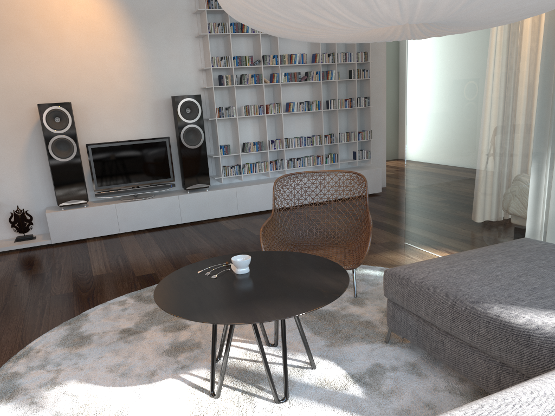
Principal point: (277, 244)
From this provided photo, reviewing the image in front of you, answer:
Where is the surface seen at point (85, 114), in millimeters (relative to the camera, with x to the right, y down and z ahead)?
(-1940, -1308, 4839)

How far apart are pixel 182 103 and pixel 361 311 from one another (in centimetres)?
312

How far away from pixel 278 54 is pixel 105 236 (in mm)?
2696

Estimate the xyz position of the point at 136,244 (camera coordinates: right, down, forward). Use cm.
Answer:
(-133, 1, 454)

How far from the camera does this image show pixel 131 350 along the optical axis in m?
2.52

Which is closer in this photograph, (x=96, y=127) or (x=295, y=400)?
(x=295, y=400)

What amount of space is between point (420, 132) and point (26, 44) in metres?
3.69

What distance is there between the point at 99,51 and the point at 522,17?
4.14 meters

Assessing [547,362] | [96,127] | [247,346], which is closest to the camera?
[547,362]

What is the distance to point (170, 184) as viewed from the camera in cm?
515

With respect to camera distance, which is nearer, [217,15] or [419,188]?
[419,188]

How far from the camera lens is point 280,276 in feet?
6.98

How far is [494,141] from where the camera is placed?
301cm

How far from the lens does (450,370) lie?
7.07ft

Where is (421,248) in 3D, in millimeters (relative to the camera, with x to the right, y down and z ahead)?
(1158, 35, 3841)

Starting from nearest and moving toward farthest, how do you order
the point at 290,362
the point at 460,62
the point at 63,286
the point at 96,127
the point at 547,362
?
the point at 547,362 < the point at 290,362 < the point at 460,62 < the point at 63,286 < the point at 96,127

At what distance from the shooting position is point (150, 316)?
2935 millimetres

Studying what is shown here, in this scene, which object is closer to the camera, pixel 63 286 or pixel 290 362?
pixel 290 362

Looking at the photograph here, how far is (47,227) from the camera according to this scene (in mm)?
4951

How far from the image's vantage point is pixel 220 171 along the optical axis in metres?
5.34

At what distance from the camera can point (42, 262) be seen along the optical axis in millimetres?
4165

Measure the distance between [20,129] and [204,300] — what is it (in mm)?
3750

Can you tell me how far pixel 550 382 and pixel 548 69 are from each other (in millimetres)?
1967
